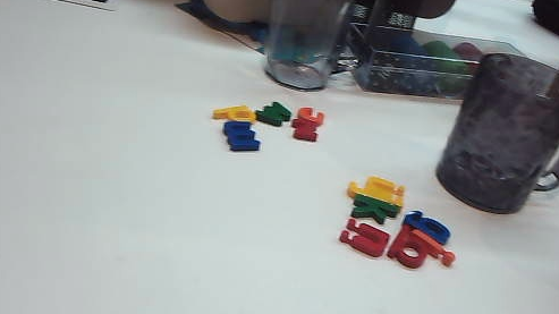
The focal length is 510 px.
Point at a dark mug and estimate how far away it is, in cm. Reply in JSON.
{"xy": [521, 107], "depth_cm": 34.5}
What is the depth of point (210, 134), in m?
0.394
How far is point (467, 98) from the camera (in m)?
0.380
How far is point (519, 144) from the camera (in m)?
0.359
